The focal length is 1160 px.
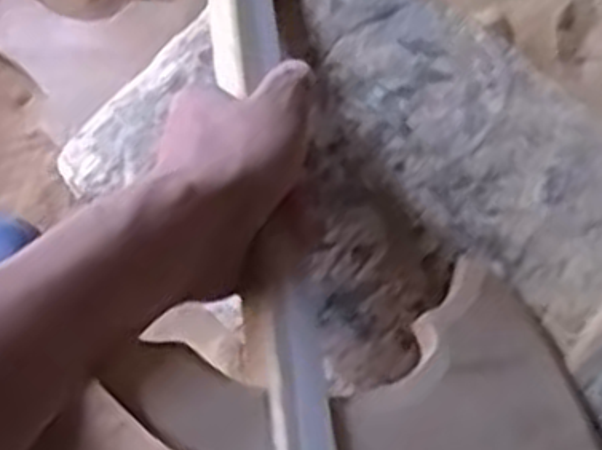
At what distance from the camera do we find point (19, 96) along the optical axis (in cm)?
78.6

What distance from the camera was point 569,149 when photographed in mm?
600

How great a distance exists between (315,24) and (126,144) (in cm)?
11.9

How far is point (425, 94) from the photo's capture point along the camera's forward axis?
61.0 cm

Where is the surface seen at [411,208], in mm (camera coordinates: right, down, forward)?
(57, -9, 597)

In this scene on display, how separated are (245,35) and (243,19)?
12mm

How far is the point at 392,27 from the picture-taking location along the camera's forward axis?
619 mm

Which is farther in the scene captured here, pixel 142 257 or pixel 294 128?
pixel 294 128

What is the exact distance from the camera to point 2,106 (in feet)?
2.552

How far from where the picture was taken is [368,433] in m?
0.475

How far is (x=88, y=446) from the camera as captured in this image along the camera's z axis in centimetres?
73.3

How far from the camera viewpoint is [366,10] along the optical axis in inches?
24.43

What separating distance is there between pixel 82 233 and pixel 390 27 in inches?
9.81

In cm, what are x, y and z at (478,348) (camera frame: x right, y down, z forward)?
(8.1, 5.6, 53.2)

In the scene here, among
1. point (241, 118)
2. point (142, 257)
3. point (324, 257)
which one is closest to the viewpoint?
point (142, 257)

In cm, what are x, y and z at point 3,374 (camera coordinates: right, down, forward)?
(-9.8, 4.9, 39.4)

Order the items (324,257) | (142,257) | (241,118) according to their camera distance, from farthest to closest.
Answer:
(324,257) > (241,118) > (142,257)

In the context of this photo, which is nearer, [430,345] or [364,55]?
[430,345]

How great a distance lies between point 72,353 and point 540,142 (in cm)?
28.9

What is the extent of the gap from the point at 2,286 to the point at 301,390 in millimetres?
123

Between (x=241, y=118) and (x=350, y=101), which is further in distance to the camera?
(x=350, y=101)

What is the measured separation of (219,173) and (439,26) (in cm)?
20.7

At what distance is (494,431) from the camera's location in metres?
0.510
